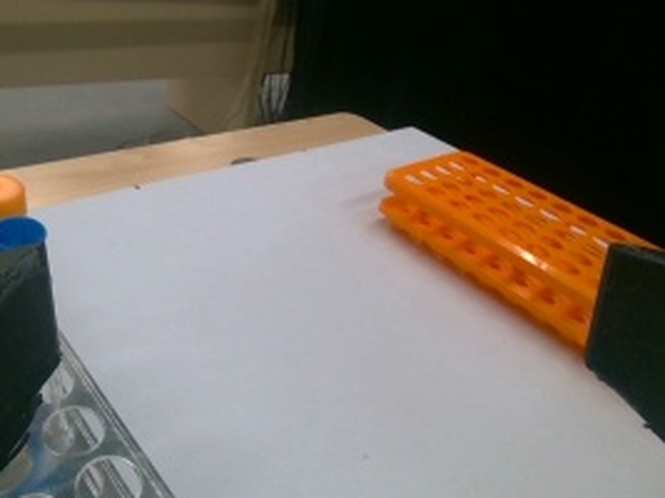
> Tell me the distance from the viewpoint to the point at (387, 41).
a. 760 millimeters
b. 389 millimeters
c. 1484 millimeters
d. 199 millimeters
c.
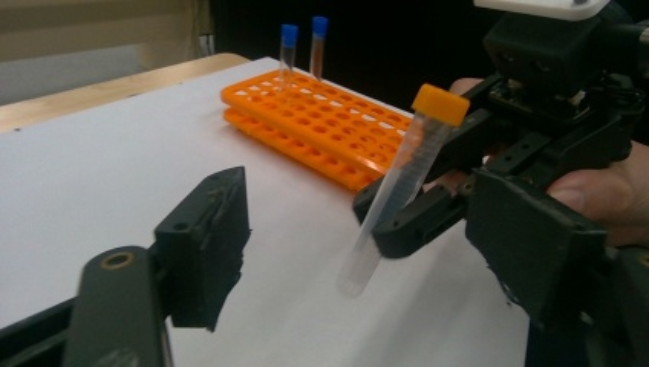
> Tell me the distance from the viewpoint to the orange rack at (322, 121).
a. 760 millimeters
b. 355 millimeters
b.
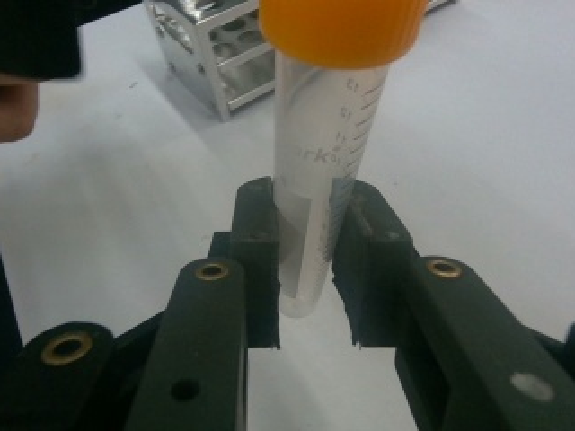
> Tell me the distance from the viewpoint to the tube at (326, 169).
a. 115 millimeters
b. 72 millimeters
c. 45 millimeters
b.
